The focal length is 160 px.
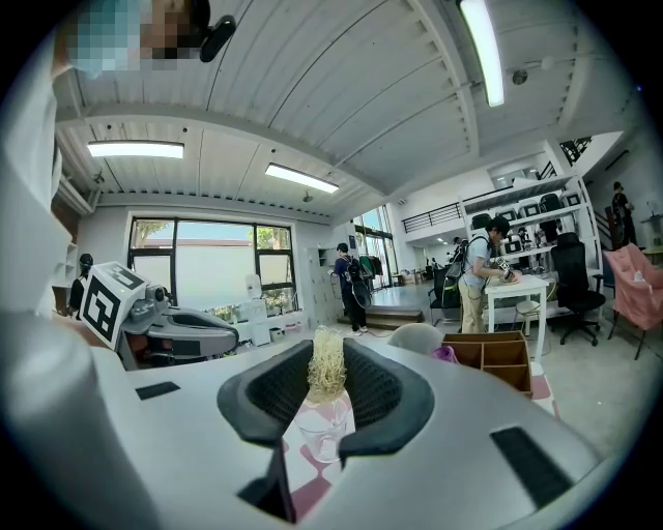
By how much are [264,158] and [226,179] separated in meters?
0.82

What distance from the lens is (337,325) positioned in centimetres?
333.7

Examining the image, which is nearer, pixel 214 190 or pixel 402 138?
pixel 402 138

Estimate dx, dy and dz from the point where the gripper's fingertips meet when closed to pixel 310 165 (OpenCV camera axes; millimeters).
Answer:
(-301, -1609, 2148)

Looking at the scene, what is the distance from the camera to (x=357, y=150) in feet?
6.37

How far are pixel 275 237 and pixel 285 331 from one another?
226.1 centimetres

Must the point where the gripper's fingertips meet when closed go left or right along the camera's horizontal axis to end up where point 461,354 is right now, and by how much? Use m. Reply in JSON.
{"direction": "right", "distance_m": 0.306}

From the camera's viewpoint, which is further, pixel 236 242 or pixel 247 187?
pixel 236 242

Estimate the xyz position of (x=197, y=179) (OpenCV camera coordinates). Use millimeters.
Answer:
(-2161, -1358, 1927)

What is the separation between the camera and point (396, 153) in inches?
83.36

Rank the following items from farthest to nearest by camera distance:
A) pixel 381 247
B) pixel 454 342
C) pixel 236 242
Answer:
pixel 381 247 > pixel 236 242 > pixel 454 342

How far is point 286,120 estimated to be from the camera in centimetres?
139.8

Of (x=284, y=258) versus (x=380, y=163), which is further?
(x=284, y=258)

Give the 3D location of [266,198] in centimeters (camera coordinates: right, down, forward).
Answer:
(-132.0, -135.4, 303.1)

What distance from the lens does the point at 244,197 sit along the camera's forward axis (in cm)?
281.3

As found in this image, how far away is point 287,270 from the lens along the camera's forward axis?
12.928ft

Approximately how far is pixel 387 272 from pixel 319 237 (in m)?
3.01

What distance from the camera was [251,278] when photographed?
2.82m

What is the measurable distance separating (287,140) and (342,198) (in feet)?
6.70

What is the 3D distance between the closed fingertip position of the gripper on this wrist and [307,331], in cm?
354.8

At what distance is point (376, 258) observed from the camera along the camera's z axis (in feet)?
16.68

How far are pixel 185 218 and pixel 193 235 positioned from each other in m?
0.39

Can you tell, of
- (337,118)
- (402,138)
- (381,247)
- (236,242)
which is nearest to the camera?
(337,118)

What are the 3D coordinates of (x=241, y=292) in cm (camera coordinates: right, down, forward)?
(-189.7, 65.0, 310.4)

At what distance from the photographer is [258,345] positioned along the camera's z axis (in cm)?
264.0

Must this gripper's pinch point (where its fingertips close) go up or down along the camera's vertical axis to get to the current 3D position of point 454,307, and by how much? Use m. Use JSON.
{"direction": "down", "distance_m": 0.647}

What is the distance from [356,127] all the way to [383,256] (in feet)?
14.72
